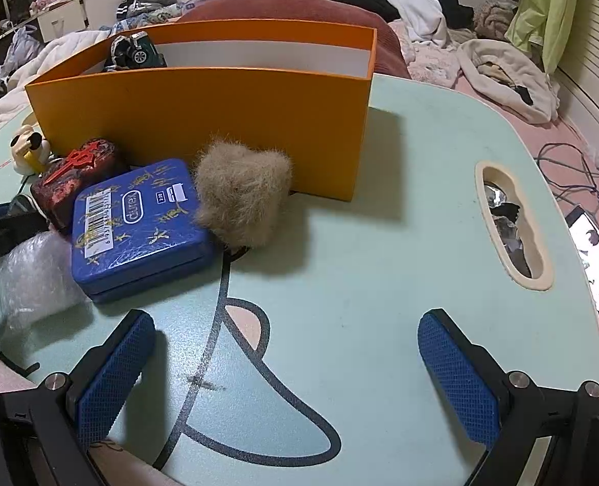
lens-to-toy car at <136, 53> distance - 0.202 m
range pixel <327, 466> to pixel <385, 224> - 0.123 m
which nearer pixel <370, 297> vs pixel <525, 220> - pixel <370, 297>
